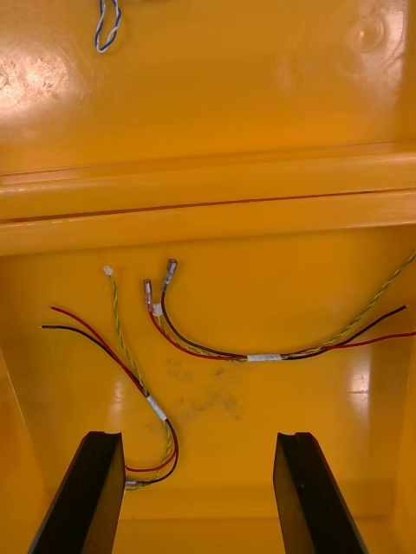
### Estimate the camera's range to the point at <338, 128>. Measure in millimetres.
195

### Looking at this photo, what's the depth of the point at <256, 367> in millimetres?
248

### Which one is more distant from the lens: the point at <98, 82> or the point at <385, 325>?
point at <385, 325>

### How far is the point at <161, 501> from where the picture was taken in millimetres?
299

### Estimate how far the point at <385, 325> lies from the point at <140, 116> in the physical scene. Measure in millimetres.
208

### Distance of the point at <140, 116> from the lens in millimetres?
197

